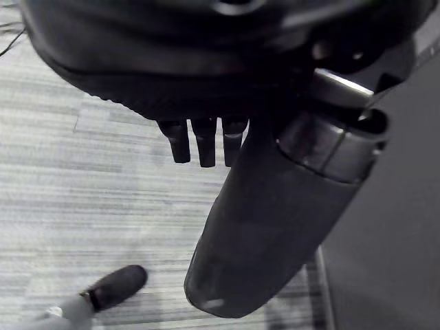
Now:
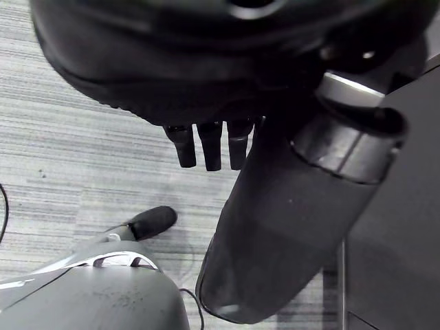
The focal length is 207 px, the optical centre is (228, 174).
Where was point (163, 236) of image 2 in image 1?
[130, 303]
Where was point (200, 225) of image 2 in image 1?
[174, 283]
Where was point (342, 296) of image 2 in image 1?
out of view
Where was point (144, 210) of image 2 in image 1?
[109, 272]
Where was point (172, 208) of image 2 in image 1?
[142, 267]
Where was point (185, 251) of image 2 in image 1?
[156, 319]
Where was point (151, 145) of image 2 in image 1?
[120, 198]
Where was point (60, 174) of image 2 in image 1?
[13, 238]
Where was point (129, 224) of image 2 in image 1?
[89, 291]
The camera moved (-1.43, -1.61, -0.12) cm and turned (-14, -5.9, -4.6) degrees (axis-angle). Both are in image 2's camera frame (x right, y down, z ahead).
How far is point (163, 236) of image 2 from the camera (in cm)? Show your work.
In image 1: (130, 303)
Lens distortion: small
With the camera's turn undone = (130, 303) rotated by (14, 5.9, 4.6) degrees = (157, 231)
Disparity in x = 157 - 163 = -6 px, too small to triangulate
Depth ≈ 59.4 cm
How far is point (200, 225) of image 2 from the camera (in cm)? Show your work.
In image 1: (174, 283)
Lens distortion: small
With the camera's turn undone = (174, 283) rotated by (14, 5.9, 4.6) degrees = (194, 220)
Disparity in x = 194 - 200 = -6 px, too small to triangulate
Depth ≈ 62.2 cm
